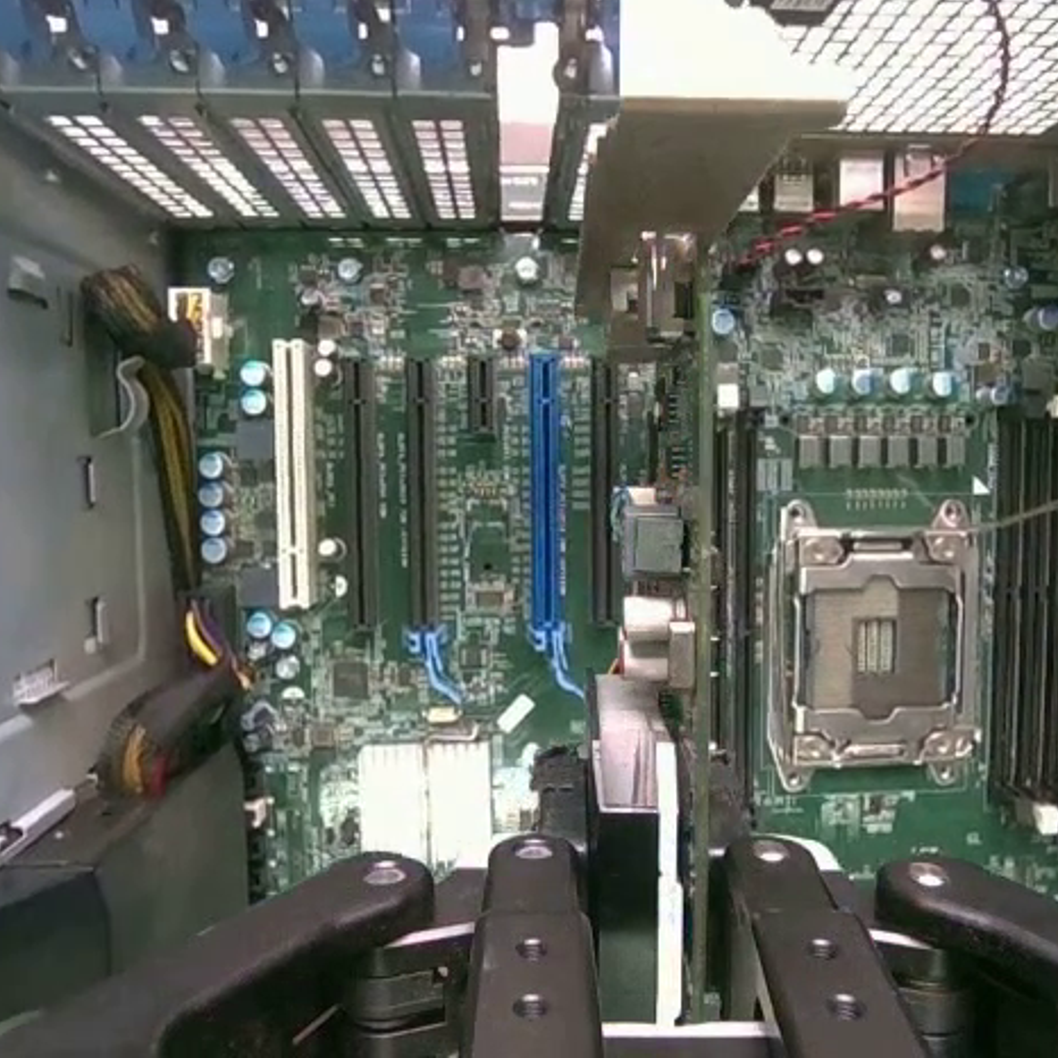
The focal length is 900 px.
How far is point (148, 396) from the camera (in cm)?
26.7
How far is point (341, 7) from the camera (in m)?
0.17
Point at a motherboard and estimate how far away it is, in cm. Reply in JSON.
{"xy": [439, 473], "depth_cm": 30.1}
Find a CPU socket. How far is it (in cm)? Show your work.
Location: (868, 605)
Edge pixels: (871, 529), (874, 767)
Size in the image = √((874 − 871)² + (767 − 529)²) = 238 px
Actual size ≈ 8.5 cm
Depth = focal length × actual size / size in the image = 900 × 8.5 / 238 = 32.1 cm
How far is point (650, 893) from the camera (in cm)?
11.7
